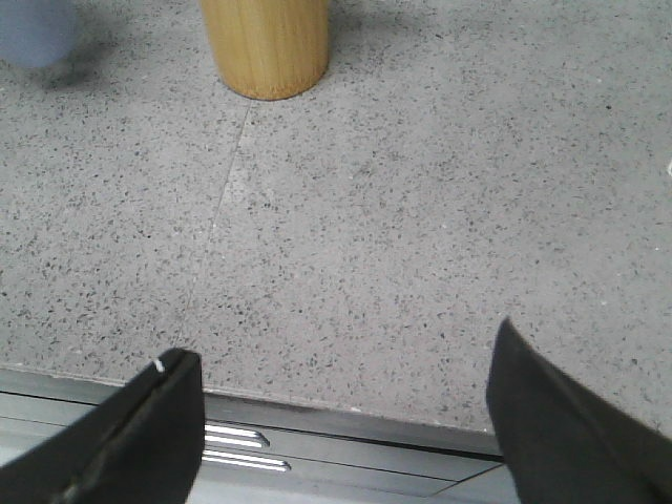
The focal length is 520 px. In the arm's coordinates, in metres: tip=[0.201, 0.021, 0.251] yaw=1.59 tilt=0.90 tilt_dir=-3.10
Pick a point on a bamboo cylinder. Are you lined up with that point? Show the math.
Bamboo cylinder: pixel (269, 44)
Going straight down, the gripper lands at: (357, 471)
Error right in the image: about -0.045 m
Error up in the image: about 0.230 m
Image right, in the arm's axes = (cos(yaw), sin(yaw)) = (cos(1.59), sin(1.59)) = (-0.019, 1.000)
Image up, in the arm's axes = (-sin(yaw), cos(yaw)) = (-1.000, -0.019)
Move = error right * image right + error up * image up = -0.045 * (-0.019, 1.000) + 0.230 * (-1.000, -0.019) = (-0.229, -0.049) m
New position = tip + move = (0.201, 0.021) + (-0.229, -0.049) = (-0.028, -0.028) m
Length of the move = sqrt((-0.229)^2 + (-0.049)^2) = 0.234 m
Lined up (within 0.02 m)? 0.234 >= 0.02, so no
